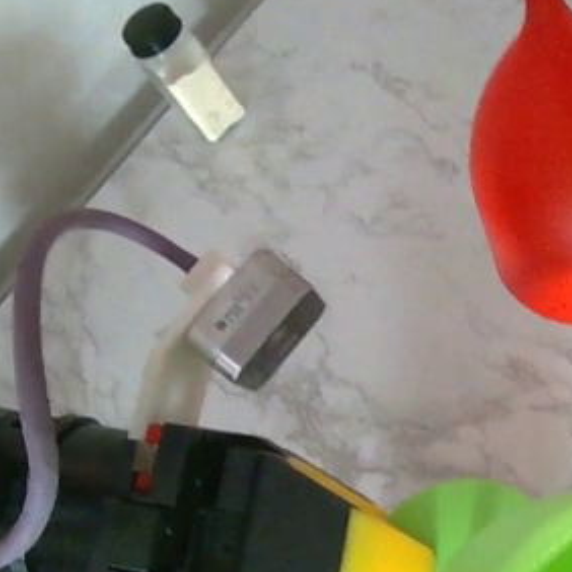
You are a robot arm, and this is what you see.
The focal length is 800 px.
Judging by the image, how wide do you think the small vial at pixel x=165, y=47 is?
Approximately 1.7 inches.

